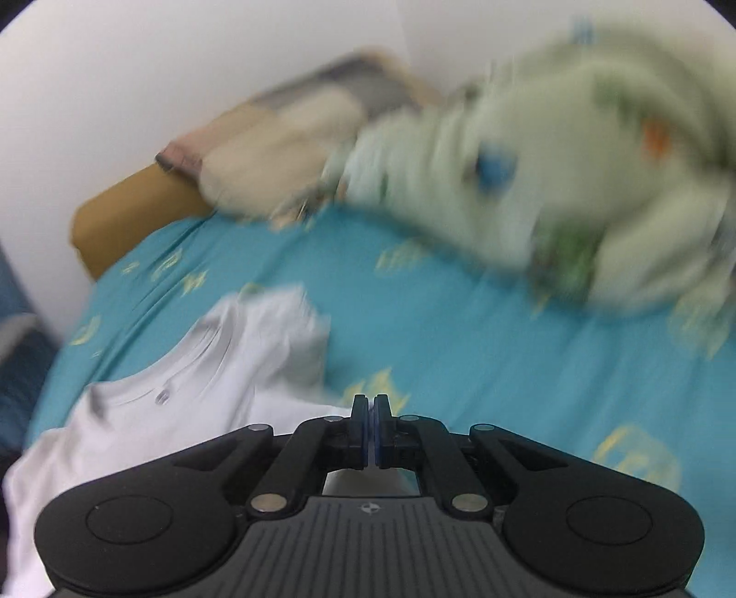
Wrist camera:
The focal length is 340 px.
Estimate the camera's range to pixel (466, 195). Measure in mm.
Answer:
From the lens, pixel (466, 195) is about 314 millimeters away.
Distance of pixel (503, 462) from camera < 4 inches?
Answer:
Yep.
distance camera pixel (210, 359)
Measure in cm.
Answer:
The camera sees pixel (210, 359) at a depth of 27.9 centimeters.
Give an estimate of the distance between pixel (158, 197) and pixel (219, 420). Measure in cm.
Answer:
The Euclidean distance from pixel (158, 197) to pixel (219, 420) measures 68.1 centimeters.
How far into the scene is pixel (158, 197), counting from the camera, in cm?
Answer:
The camera is separated from pixel (158, 197) by 65.6 centimeters.
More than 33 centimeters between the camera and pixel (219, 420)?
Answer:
Nope.
